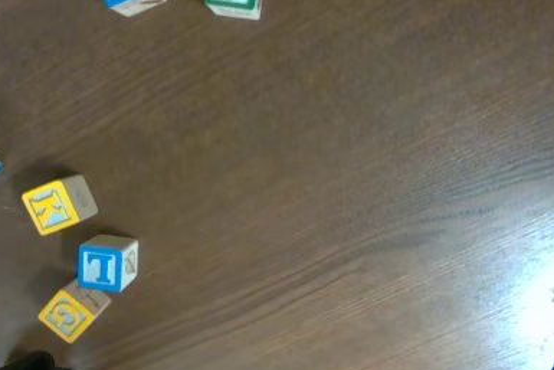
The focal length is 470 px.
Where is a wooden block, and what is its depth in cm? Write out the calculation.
Position in the image: (59, 203)
Edge pixels: (51, 183), (68, 224)
Span in the image = √((68 - 51)² + (224 - 183)²) = 44 px
Real span ≈ 2.9 cm
Distance = focal length · real span / span in the image = 470 · 2.9 / 44 = 31.0 cm
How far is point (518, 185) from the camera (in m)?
0.32
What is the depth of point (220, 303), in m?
0.35
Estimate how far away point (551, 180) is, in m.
0.32
